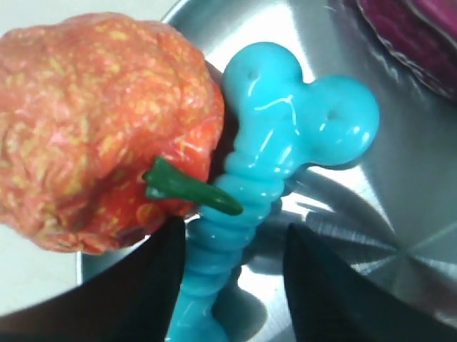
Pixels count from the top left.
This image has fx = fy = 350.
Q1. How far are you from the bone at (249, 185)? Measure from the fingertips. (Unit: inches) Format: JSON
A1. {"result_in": 1.0}

